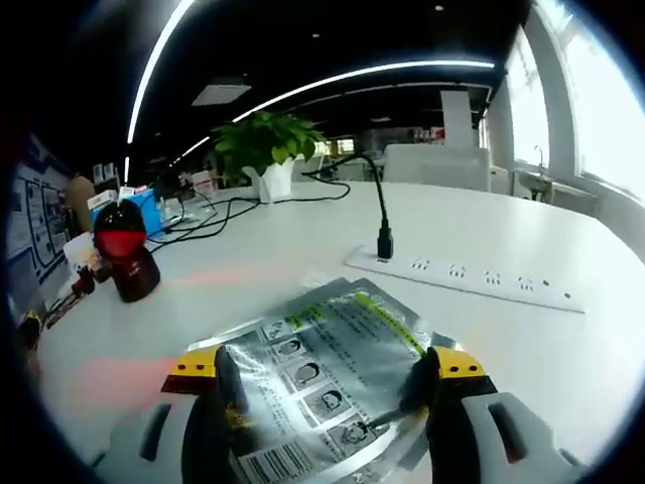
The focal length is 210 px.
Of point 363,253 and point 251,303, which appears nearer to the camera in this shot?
point 251,303

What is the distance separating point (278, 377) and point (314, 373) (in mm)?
21

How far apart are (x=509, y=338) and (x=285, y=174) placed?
0.71 m

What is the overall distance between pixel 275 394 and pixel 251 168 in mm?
655

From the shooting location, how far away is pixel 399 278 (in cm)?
20.4

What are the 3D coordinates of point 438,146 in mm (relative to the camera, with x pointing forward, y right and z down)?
(704, 405, -402)

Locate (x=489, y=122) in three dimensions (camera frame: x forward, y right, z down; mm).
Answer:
(3594, 3821, -3146)

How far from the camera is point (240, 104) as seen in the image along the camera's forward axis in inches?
143.21

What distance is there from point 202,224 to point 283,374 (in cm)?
53.5

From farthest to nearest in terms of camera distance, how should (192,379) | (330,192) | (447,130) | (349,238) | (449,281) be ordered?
1. (447,130)
2. (330,192)
3. (349,238)
4. (449,281)
5. (192,379)

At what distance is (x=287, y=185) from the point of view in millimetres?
702

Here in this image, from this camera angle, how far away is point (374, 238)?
30.0 cm

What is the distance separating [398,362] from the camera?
0.10 metres

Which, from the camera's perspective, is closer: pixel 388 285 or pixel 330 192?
pixel 388 285

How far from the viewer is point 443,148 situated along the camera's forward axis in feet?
2.28

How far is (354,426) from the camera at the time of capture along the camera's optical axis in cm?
7.3

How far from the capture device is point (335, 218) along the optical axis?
405 mm
